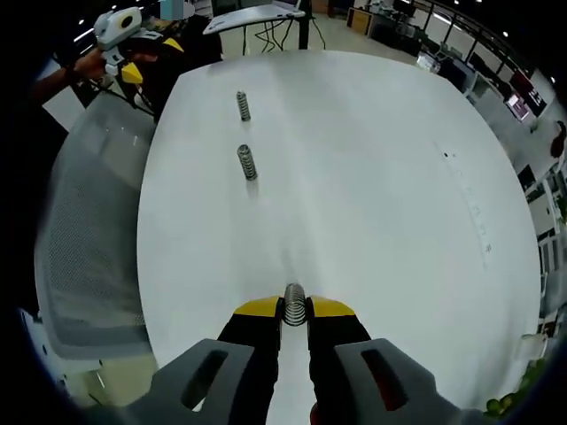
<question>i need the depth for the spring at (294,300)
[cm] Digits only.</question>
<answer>11.5</answer>
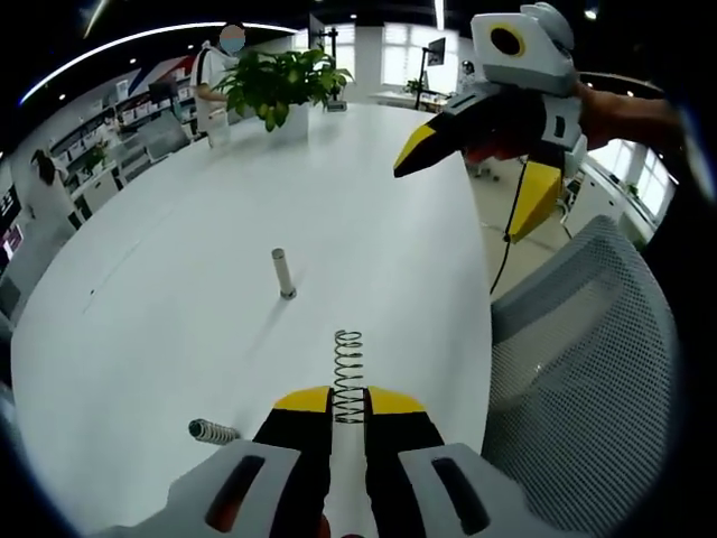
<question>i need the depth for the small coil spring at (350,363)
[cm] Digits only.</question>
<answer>19.5</answer>
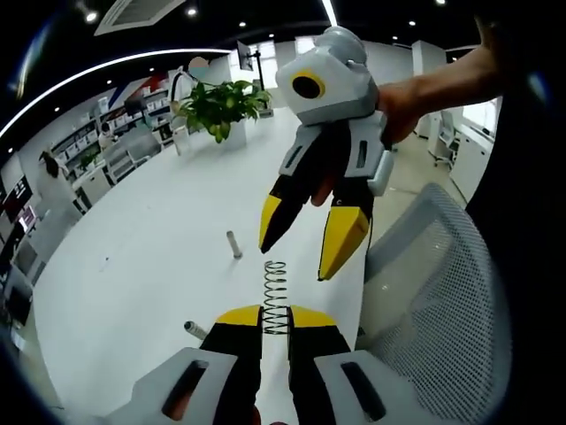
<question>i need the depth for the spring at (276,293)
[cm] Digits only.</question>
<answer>26.7</answer>
